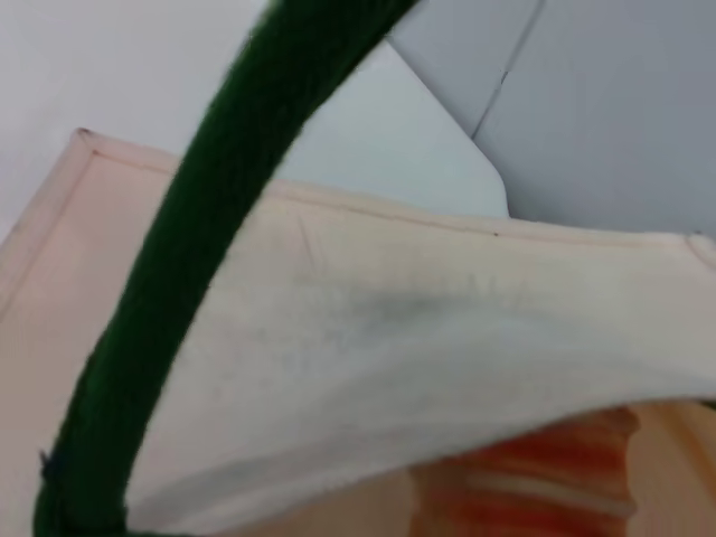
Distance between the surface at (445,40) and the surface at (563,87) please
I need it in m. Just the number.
0.118
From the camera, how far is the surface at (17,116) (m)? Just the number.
0.382
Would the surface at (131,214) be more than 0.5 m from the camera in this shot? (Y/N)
N.
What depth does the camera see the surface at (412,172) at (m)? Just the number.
0.438
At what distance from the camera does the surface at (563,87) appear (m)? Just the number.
0.442
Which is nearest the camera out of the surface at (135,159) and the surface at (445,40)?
surface at (135,159)
